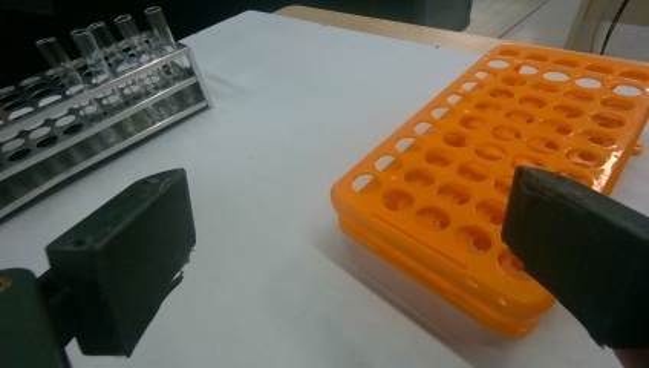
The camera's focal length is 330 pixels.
From the camera, how far is point <343, 71>?
a: 0.412 meters
b: 0.205 meters
a
depth from camera for point <358, 195>
a: 0.101 meters
b: 0.379 meters
c: 0.195 meters
c
I'd like to know the distance between point <343, 71> and point <600, 180>.
a: 0.546 meters
b: 0.163 meters
c: 0.299 meters
c
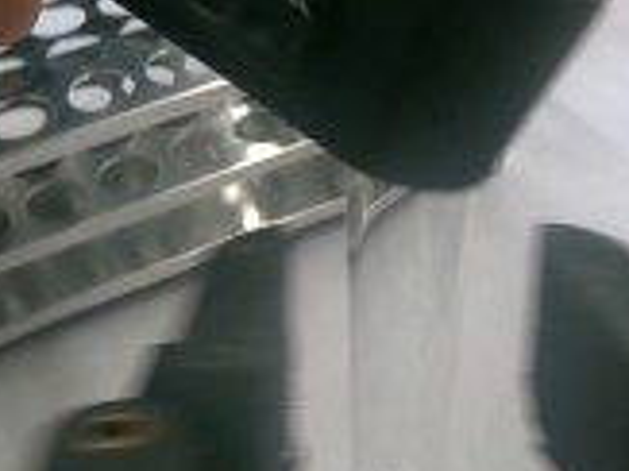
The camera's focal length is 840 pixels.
From the camera, how far is point <464, 453>?
a: 0.228 meters
b: 0.084 meters
c: 0.138 meters
a
depth from camera for point <449, 453>
a: 0.159 meters
b: 0.228 meters
b
I'd like to know the distance between point <75, 314> and point <329, 303>.
a: 0.145 meters
b: 0.085 meters
c: 0.049 meters
b
